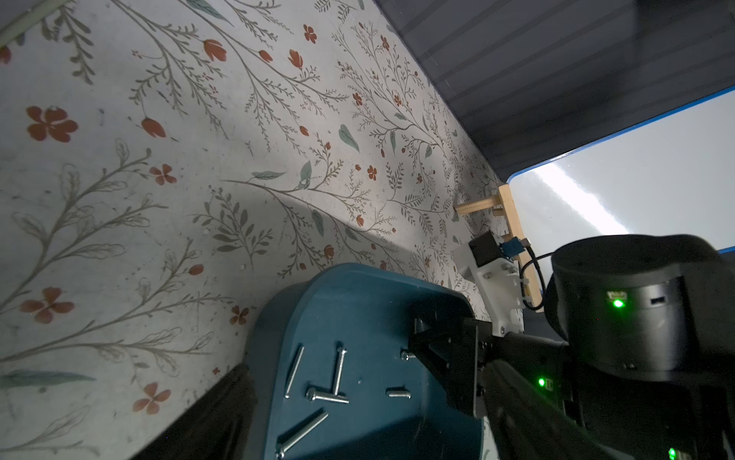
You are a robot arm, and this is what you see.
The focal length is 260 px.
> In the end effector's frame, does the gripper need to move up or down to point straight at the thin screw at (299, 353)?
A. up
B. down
B.
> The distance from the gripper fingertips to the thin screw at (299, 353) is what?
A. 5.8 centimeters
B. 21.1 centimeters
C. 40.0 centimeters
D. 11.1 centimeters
D.
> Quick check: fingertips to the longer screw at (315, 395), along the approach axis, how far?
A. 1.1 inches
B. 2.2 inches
B.
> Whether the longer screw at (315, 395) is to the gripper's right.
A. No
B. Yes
A.
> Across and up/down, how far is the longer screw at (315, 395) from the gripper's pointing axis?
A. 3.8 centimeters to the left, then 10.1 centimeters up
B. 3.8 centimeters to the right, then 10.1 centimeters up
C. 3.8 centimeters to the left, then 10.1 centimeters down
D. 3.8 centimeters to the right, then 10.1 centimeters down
C.
